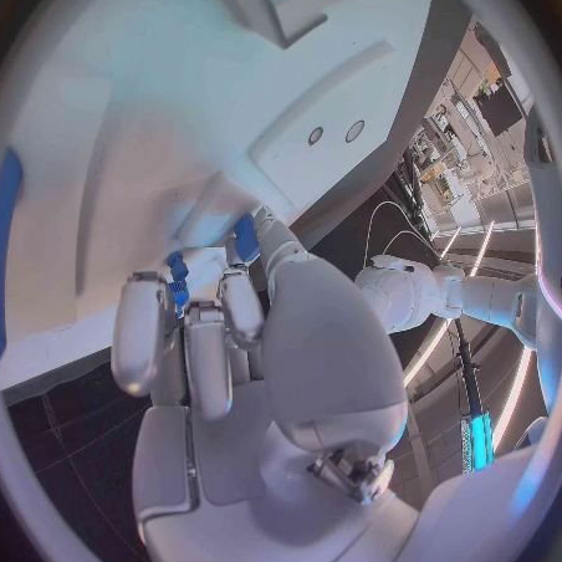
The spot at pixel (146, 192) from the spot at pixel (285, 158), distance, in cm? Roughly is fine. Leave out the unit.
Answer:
9
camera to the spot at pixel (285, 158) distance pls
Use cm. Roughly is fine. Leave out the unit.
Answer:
10
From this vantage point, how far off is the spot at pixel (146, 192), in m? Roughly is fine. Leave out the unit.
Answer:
0.06
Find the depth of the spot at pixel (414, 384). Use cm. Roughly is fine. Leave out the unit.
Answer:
220
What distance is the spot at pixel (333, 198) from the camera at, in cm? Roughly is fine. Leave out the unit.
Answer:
27
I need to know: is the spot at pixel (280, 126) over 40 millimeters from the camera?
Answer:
Yes.
